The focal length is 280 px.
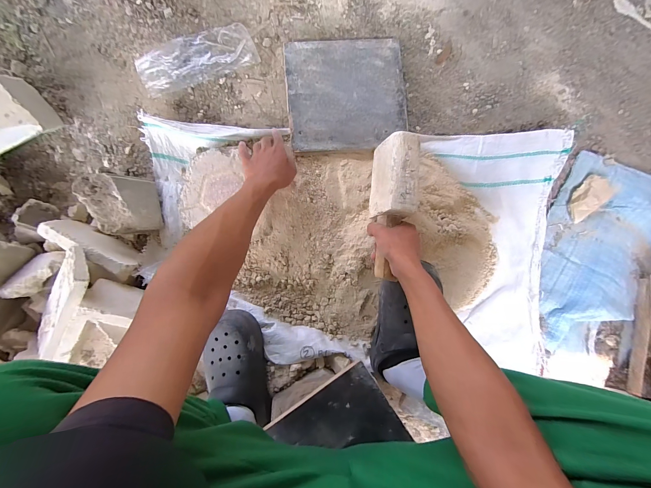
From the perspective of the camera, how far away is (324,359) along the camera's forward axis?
60.3 cm

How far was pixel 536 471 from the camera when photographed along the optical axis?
231 millimetres

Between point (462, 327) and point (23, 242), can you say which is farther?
point (23, 242)

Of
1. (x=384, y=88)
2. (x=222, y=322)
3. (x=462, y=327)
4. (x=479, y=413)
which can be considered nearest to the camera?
(x=479, y=413)

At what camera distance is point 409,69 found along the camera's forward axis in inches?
24.15

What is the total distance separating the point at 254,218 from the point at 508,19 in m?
0.698

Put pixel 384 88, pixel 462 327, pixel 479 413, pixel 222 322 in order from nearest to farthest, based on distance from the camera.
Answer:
pixel 479 413 → pixel 462 327 → pixel 222 322 → pixel 384 88

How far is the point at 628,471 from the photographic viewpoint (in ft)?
0.738

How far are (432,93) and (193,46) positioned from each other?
51.6 cm

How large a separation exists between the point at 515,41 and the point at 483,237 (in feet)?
1.402

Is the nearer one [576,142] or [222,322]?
[222,322]

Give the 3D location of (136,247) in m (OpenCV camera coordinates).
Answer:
(-0.409, 0.008, 0.604)

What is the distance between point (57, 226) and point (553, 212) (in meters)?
1.001

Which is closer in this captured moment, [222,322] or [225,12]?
[222,322]

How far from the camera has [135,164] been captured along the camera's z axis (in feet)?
1.972

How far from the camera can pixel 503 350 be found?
571 mm

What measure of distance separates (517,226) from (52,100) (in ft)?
3.330

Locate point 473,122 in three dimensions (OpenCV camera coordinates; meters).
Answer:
(0.321, -0.263, 0.601)

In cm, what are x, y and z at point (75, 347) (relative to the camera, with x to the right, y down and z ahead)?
(-41.0, 17.1, 45.7)

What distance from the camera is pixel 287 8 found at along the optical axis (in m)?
0.591

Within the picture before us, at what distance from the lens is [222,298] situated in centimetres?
29.4

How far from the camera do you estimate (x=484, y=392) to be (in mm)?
287

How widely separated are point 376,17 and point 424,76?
16.0 centimetres
